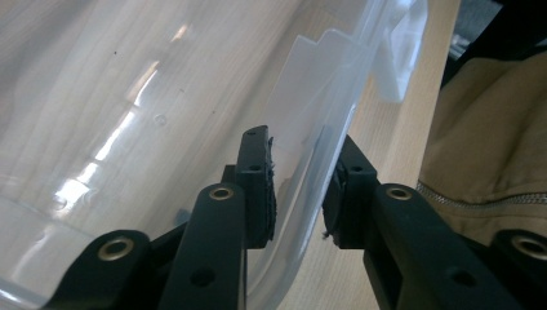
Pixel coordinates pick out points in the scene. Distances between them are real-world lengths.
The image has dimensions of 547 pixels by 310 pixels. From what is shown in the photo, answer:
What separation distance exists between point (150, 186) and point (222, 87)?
0.075m

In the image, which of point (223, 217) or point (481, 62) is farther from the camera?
point (481, 62)

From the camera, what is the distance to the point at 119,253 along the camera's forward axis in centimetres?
5.8

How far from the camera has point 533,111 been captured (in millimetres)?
218

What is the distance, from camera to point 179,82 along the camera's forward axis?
0.175m

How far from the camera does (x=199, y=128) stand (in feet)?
0.558

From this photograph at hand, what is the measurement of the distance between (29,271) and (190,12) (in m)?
0.175

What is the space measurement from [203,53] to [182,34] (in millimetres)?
19

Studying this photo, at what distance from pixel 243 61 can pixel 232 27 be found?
2.7cm

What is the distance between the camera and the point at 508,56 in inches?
14.72

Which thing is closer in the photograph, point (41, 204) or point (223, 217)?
point (223, 217)

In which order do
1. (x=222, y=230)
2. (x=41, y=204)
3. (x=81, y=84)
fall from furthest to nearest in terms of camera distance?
1. (x=81, y=84)
2. (x=41, y=204)
3. (x=222, y=230)

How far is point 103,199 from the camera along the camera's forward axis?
5.82 inches

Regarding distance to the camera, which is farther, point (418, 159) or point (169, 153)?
point (418, 159)

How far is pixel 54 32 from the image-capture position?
0.547 feet

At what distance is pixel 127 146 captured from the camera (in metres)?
0.158

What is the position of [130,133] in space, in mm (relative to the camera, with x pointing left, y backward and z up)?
(82, -160, 12)

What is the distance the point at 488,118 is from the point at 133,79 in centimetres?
28.4

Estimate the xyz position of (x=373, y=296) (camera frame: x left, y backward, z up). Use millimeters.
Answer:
(-60, -166, -84)

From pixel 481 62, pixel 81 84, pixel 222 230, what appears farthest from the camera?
pixel 481 62

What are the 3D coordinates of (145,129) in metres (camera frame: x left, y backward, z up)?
(0.075, -0.163, 0.015)

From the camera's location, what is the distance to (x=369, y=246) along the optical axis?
0.077 meters

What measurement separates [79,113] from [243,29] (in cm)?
11.7
